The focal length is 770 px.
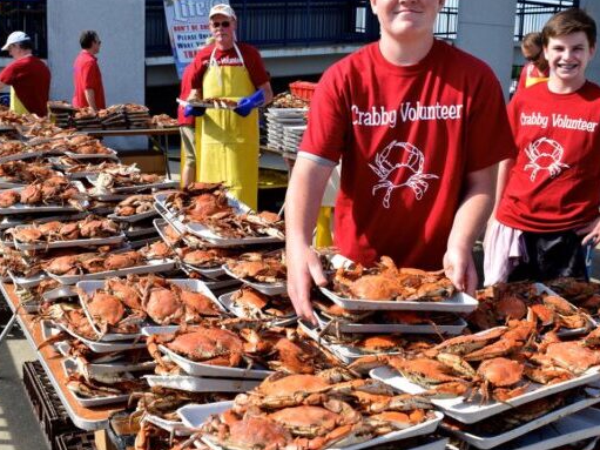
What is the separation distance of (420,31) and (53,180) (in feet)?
9.87

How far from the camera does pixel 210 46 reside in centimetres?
711

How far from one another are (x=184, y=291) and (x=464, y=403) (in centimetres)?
127

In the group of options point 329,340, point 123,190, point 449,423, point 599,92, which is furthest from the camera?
point 123,190

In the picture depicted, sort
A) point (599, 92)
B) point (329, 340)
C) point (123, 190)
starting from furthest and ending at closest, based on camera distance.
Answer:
point (123, 190), point (599, 92), point (329, 340)

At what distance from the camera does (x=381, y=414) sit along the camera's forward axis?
5.91 feet

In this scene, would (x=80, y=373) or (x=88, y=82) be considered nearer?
(x=80, y=373)

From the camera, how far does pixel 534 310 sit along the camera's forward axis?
101 inches

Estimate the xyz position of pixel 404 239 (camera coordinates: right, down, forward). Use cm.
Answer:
(38, 5, 281)

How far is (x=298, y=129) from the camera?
307 inches

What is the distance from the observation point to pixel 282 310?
9.07 ft

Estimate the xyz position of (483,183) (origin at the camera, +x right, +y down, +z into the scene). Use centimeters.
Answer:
(65, -15, 274)

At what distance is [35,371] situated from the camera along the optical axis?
4345 millimetres

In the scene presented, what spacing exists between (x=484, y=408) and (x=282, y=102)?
763 cm

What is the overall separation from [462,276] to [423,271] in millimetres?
125

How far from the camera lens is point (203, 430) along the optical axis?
1.81 metres

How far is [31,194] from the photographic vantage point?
4.47 metres

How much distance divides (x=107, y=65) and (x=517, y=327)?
14190 millimetres

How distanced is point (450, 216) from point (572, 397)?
2.87 feet

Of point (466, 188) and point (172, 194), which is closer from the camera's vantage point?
point (466, 188)

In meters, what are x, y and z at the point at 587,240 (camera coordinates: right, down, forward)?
(1.45, 0.08, 3.93)

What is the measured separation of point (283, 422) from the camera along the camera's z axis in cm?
173

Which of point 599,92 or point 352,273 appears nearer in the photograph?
point 352,273
